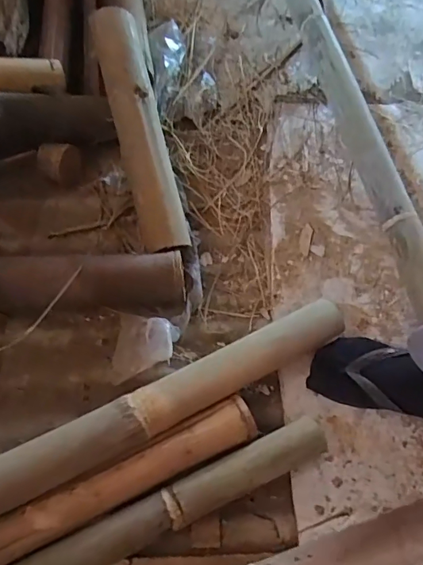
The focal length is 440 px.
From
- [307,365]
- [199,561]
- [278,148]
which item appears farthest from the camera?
[278,148]

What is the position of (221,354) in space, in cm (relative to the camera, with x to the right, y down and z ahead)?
(1.4, 9.9, 59.4)

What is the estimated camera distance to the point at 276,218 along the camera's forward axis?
0.769 meters

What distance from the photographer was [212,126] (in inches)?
32.07

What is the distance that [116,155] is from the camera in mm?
768

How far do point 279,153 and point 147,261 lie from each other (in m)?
0.349

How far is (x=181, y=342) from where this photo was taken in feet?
2.175

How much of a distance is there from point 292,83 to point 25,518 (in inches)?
34.68

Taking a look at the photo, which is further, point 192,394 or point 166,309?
point 166,309

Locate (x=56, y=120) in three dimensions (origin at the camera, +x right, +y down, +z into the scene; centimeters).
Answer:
(-25.5, -26.6, 72.7)

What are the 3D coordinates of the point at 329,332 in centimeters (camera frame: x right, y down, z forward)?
(17.1, 7.3, 63.1)

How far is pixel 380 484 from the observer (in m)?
0.584

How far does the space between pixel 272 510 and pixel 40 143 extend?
673mm

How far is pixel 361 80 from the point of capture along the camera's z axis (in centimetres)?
92.1

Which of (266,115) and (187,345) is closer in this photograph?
(187,345)

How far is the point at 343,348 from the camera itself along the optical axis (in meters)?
0.641

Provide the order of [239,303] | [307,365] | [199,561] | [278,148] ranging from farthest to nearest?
[278,148]
[239,303]
[307,365]
[199,561]

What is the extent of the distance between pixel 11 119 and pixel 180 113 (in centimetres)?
29.2

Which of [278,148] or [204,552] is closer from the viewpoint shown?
[204,552]

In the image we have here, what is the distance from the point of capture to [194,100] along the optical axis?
2.738 feet

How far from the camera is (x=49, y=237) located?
74.0 centimetres

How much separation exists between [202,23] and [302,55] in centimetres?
23.1

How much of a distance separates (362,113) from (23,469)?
2.470ft
